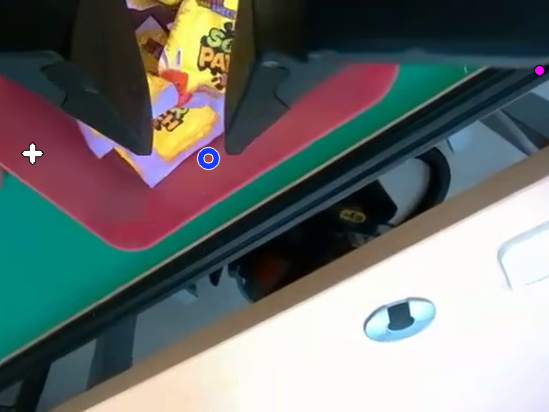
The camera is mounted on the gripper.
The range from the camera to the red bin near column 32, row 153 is 18.5 cm.
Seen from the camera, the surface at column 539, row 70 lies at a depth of 25.6 cm.
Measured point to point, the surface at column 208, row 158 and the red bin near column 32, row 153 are 10.0 cm apart.
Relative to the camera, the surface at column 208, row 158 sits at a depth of 23.3 cm.
